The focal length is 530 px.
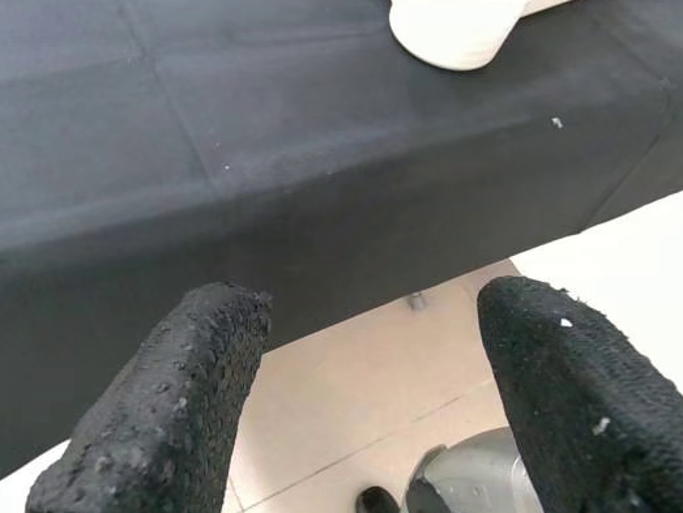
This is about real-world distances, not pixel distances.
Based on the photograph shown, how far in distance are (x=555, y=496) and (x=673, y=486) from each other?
21mm

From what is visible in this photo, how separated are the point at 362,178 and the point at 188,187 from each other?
74 millimetres

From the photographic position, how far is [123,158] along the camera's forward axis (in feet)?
0.66

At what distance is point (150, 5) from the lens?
0.25 metres

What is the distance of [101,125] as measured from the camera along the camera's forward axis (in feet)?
0.68

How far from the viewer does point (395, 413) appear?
939 millimetres

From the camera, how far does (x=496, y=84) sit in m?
0.27

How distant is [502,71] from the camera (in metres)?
0.28

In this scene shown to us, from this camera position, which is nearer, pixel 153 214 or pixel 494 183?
pixel 153 214

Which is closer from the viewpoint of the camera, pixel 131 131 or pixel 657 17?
pixel 131 131

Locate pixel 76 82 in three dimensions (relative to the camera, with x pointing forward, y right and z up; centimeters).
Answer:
(21.5, -10.8, 7.1)

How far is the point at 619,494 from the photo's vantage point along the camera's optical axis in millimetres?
61

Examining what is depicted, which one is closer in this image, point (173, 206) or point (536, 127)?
point (173, 206)

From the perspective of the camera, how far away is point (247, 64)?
245 millimetres

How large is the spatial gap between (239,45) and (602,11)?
233mm

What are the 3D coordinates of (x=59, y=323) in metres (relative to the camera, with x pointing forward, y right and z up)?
(0.202, -0.108, -0.026)

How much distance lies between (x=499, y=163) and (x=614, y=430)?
0.728 feet

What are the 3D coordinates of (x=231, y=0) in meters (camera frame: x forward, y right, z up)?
(0.264, -0.055, 0.128)

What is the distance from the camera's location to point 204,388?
6.8 centimetres

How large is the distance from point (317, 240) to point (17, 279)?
4.70 inches

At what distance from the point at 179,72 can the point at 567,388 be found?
8.45 inches
